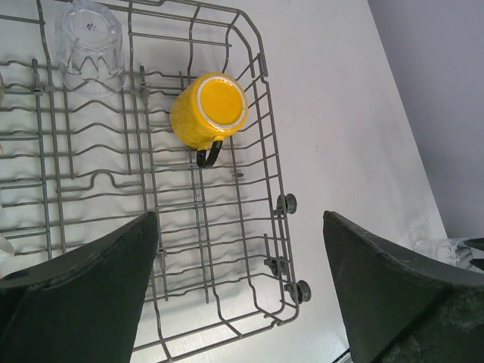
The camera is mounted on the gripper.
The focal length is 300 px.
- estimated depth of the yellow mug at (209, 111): 0.37 m
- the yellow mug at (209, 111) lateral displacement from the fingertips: 0.04 m to the left
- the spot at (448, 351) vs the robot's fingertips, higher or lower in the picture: lower
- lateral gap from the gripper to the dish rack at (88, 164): 0.20 m to the left
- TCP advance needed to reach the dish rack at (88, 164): 0.19 m
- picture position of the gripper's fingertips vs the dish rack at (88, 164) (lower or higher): lower
